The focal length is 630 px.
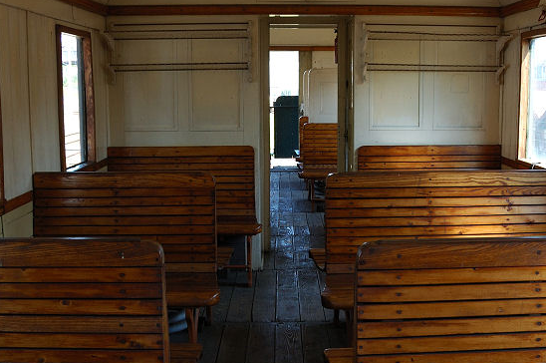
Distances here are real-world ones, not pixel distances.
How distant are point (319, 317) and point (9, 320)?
3268 millimetres

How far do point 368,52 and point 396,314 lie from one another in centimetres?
512

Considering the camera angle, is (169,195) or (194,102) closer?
(169,195)

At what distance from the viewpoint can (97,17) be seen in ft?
23.0

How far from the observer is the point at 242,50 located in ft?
24.1

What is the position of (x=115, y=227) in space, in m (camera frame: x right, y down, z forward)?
(-1.23, 0.36, 5.05)

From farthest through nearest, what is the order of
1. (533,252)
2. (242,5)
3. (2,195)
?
1. (242,5)
2. (2,195)
3. (533,252)

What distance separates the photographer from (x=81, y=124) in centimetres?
682

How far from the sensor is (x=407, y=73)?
24.7 feet

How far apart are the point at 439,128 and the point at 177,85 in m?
3.20

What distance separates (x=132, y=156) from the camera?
24.4 ft

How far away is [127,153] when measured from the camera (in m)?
7.44

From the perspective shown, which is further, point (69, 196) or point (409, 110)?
point (409, 110)

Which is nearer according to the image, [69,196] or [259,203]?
[69,196]

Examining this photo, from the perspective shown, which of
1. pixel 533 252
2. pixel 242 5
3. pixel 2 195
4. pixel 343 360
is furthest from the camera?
pixel 242 5

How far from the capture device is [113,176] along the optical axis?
5.04 metres

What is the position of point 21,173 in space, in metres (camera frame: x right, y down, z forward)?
(-1.97, -0.07, 5.10)

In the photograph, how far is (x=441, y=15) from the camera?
7360mm

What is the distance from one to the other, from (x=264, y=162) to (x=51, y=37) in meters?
2.92

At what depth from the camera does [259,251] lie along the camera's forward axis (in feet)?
24.3

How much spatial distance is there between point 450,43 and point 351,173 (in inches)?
136

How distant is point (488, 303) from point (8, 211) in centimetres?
358

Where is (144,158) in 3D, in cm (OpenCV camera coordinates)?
(-148, -28, 745)
